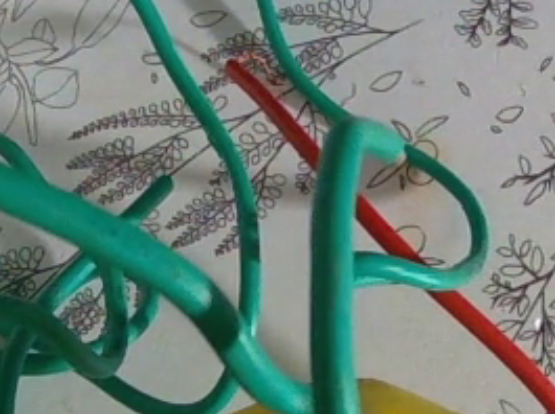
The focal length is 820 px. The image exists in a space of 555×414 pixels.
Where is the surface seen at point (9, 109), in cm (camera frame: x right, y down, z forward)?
(-5.0, -1.9, 15.5)

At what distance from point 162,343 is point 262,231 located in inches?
1.00

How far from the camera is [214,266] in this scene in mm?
145

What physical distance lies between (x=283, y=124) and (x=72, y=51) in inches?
1.73

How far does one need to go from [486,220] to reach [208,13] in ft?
0.217

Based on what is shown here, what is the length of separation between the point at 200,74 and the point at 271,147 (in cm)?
2.0

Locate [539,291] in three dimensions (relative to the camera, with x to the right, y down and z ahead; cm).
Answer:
(4.5, 1.4, 13.9)

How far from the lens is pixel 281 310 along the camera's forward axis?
0.142 metres

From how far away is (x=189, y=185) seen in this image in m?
0.149

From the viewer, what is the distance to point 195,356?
14.1 cm

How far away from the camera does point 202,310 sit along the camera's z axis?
6.6 cm

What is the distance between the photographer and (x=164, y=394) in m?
0.140

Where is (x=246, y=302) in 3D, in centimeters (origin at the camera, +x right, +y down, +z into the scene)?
(-0.5, 1.6, 14.2)

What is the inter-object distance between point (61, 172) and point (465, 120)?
2.94 inches

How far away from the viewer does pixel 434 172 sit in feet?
0.479

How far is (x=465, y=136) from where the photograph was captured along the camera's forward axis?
5.81 inches

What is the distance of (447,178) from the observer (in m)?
0.146

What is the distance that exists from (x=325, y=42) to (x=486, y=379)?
68 millimetres
